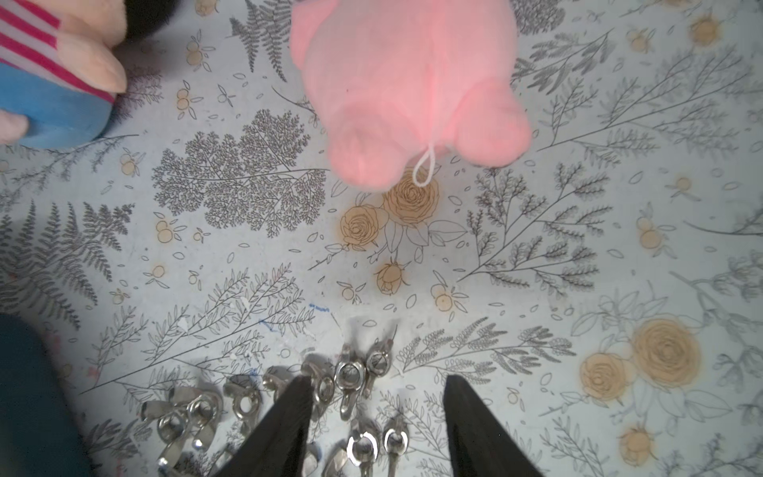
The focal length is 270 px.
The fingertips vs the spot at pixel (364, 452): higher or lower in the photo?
In the photo, the fingertips appear higher than the spot at pixel (364, 452).
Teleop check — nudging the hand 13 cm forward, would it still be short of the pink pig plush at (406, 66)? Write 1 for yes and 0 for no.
0
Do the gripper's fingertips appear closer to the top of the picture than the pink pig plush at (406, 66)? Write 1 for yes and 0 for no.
0.
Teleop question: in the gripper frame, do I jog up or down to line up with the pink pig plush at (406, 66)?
Go up.
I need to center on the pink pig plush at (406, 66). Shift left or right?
Right, judging by the image.
